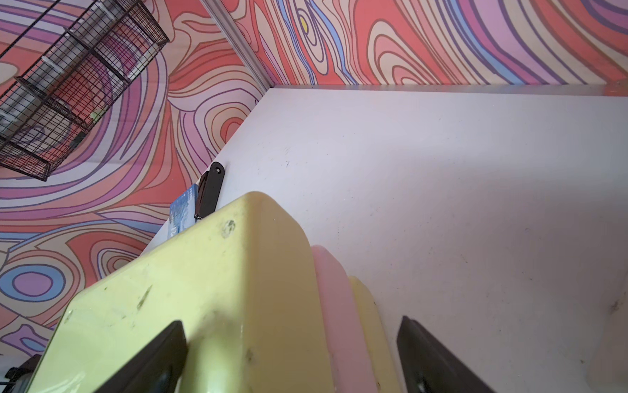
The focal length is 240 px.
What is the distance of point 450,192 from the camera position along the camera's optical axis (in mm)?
325

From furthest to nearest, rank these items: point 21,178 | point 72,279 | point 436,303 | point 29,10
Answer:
point 72,279 → point 21,178 → point 29,10 → point 436,303

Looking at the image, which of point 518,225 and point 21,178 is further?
point 21,178

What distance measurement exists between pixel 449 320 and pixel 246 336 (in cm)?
24.2

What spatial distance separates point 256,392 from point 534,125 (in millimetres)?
408

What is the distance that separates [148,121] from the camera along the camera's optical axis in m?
0.616

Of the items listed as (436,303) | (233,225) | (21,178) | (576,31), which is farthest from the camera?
(21,178)

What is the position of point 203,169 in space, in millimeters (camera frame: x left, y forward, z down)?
(363, 752, -81)

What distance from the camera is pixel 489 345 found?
23.2 cm

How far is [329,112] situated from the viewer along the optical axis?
0.548 meters

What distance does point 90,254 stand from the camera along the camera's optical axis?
23.75 inches

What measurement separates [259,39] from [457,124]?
1.866 ft

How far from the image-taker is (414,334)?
8.7cm

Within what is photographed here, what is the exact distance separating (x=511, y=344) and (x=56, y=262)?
0.897 meters

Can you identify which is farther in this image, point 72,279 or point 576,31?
point 72,279

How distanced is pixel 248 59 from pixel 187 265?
75.9 cm

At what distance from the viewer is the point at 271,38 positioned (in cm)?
63.3

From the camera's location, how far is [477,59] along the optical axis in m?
0.380

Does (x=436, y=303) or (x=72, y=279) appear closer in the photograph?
(x=436, y=303)

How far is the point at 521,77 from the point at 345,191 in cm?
28.8

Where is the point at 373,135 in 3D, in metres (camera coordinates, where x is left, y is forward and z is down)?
(-0.106, 0.445, -0.104)

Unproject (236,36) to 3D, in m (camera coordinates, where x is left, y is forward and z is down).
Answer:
(0.234, 0.695, -0.444)

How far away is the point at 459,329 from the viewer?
24.7cm
